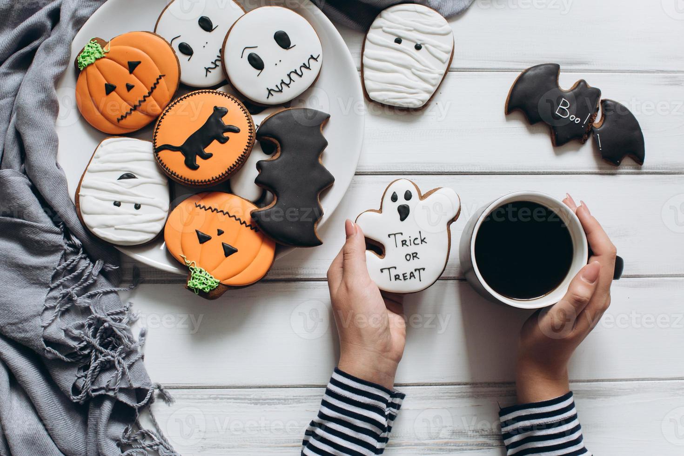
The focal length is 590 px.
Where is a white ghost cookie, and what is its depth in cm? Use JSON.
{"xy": [410, 237], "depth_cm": 46.1}
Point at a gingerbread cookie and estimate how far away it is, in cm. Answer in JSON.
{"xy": [292, 176], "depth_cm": 46.2}
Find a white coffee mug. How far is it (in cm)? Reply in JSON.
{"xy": [513, 198], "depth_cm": 43.6}
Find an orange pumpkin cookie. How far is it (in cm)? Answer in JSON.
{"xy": [217, 243], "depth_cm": 46.4}
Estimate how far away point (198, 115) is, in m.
0.464
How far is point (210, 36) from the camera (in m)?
0.476
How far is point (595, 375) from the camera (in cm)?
52.1
